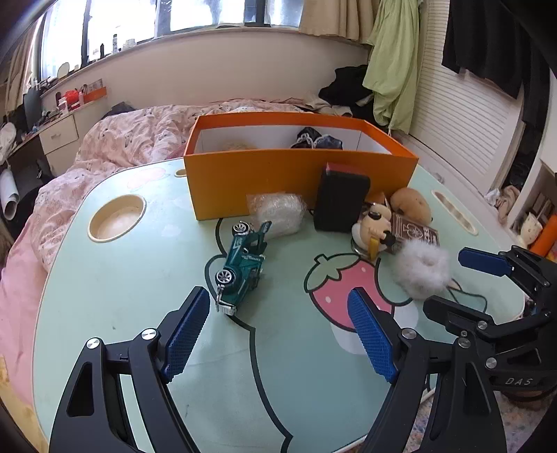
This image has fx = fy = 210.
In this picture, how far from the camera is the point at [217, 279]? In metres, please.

0.116 m.

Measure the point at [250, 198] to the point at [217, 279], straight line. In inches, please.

2.9 in.

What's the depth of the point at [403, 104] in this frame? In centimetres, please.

77.7 cm.

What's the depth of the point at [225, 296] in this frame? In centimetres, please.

11.7 cm.

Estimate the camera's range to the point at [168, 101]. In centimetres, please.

107.5 cm.

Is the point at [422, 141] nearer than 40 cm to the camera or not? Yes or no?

No.

